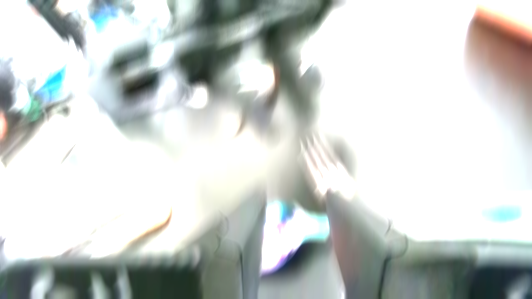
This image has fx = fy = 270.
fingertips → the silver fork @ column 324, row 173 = 126 millimetres
